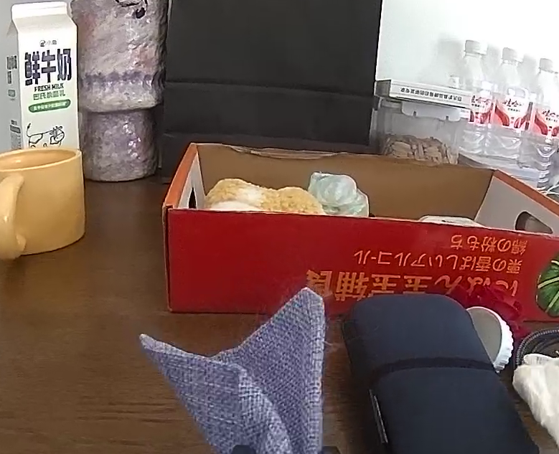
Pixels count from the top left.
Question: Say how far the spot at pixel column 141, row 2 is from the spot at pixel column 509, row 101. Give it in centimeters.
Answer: about 51.9 cm

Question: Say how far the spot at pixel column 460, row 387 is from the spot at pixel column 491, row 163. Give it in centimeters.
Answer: about 51.9 cm

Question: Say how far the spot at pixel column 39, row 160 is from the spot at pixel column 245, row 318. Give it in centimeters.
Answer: about 28.1 cm

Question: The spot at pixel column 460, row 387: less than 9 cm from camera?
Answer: no

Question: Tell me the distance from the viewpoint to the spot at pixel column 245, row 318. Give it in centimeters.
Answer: about 34.1 cm

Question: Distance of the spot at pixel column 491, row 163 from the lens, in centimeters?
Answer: about 67.6 cm

